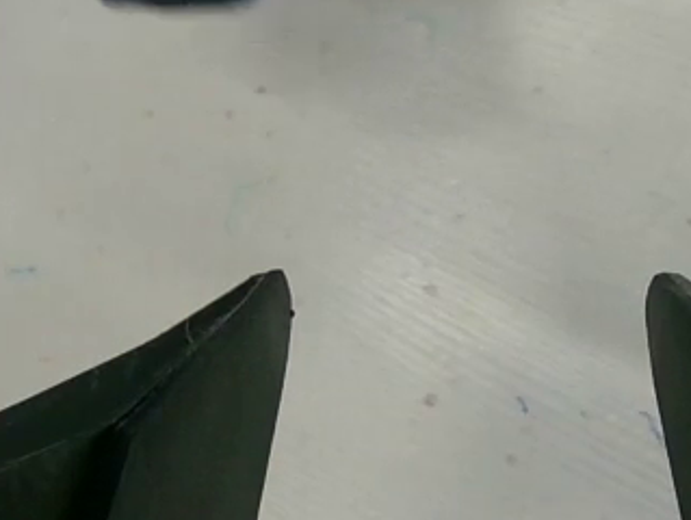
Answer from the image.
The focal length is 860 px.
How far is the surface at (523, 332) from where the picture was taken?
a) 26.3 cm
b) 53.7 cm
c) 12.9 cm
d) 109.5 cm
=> a
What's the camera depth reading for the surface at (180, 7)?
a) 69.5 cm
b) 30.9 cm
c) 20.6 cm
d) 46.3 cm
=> c
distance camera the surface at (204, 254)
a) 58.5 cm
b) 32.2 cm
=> b
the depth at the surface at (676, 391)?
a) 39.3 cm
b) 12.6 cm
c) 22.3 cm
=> b
